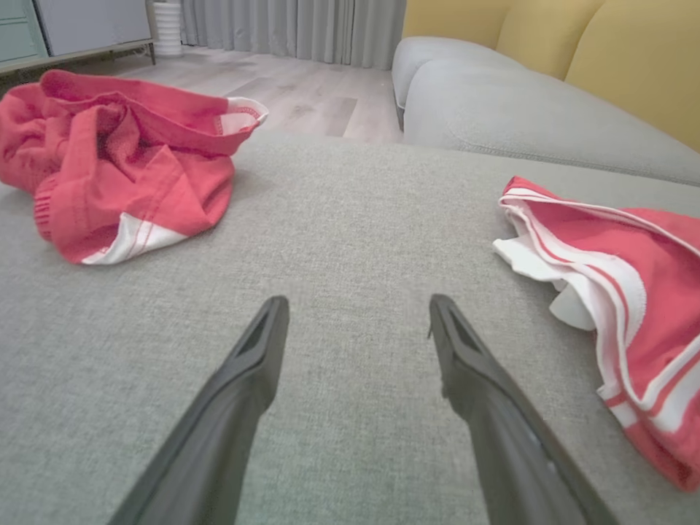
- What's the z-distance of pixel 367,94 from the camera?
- 233.0 cm
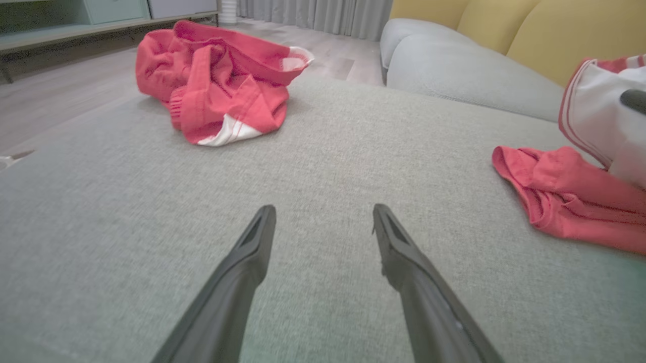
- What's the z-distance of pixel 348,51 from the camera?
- 237.9 cm
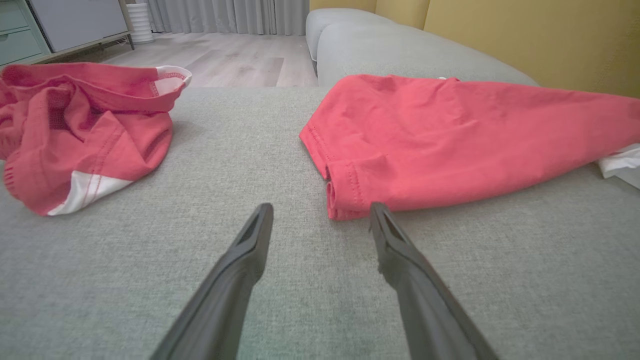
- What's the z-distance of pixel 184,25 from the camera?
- 298.3 cm
